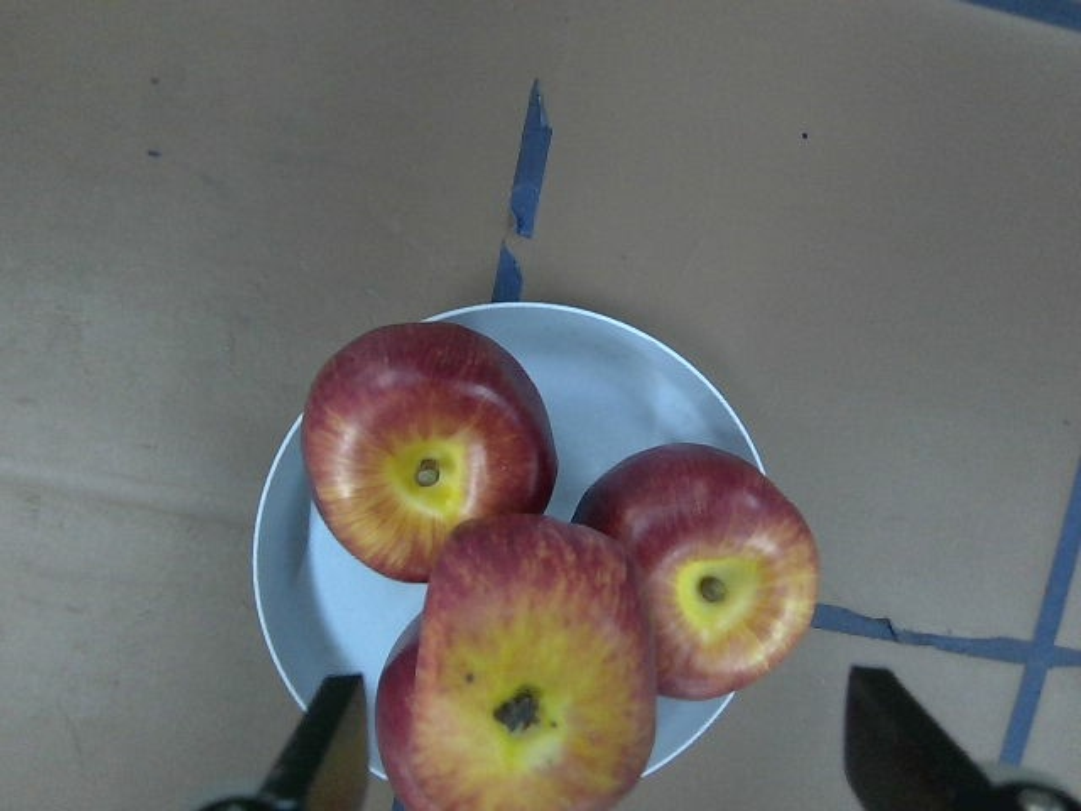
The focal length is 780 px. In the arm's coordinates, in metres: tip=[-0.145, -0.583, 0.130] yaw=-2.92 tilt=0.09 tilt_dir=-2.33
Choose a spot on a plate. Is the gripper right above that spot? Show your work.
Plate: at (620, 396)
Going straight down, the gripper lands at: (599, 682)
Gap right in the image ≈ 0.025 m
Gap up in the image ≈ 0.055 m
Image right, in the arm's axes = (cos(yaw), sin(yaw)) = (cos(-2.92), sin(-2.92)) = (-0.976, -0.220)
Image up, in the arm's axes = (-sin(yaw), cos(yaw)) = (0.220, -0.976)
Move = gap right · image right + gap up · image up = 0.025 · (-0.976, -0.220) + 0.055 · (0.220, -0.976) = (-0.012, -0.059) m
Target = tip + move = (-0.145, -0.583) + (-0.012, -0.059) = (-0.157, -0.642) m
Length of the move = √((-0.012)² + (-0.059)²) = 0.060 m
Lined up (within 0.02 m)? 0.060 ≥ 0.02, so no
